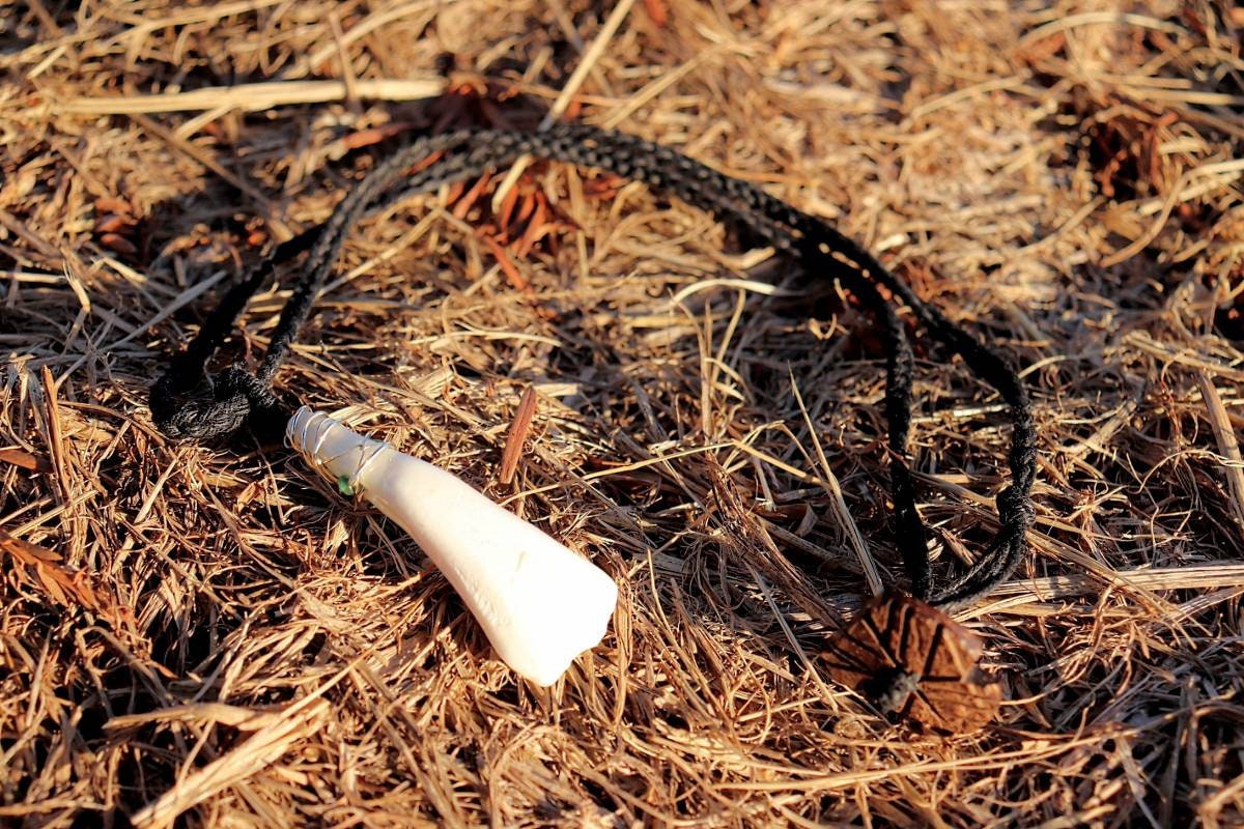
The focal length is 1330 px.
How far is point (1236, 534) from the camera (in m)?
0.16
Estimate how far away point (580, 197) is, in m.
0.19
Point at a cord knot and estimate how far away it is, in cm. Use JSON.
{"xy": [207, 403], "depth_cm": 15.4}
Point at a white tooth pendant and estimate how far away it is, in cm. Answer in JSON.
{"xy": [474, 548], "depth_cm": 13.8}
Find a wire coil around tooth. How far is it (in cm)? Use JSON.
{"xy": [317, 437], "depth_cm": 14.6}
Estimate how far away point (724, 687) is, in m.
0.14
